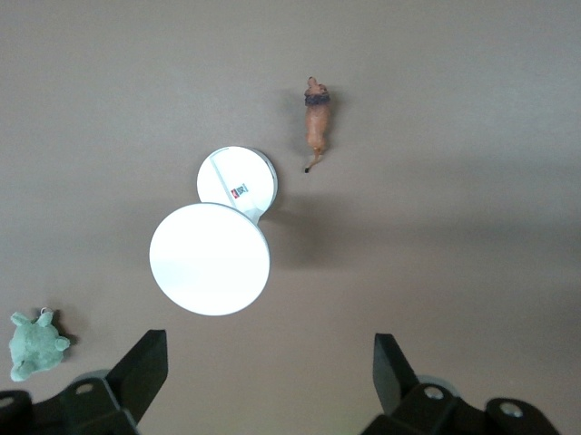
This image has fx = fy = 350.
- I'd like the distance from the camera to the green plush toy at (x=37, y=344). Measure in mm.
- 627 mm.
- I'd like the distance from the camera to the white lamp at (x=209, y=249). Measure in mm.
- 332 mm.
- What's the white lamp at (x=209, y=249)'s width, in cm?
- 9.6 cm.
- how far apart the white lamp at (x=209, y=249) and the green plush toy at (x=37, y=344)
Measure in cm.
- 52.0 cm.
